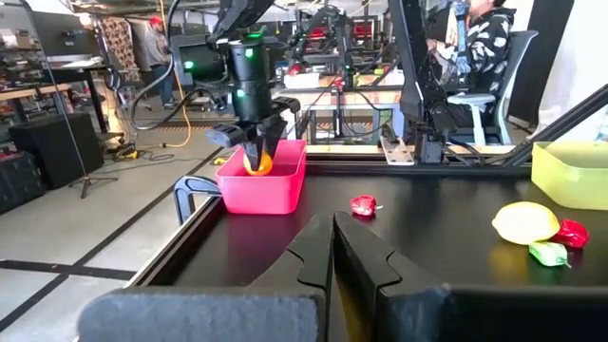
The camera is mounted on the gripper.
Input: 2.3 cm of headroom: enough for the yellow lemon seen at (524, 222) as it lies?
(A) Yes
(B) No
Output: B
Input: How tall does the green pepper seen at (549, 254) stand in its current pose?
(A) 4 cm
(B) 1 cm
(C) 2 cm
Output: C
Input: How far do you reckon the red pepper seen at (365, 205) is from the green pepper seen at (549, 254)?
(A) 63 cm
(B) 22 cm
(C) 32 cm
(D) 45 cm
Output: B
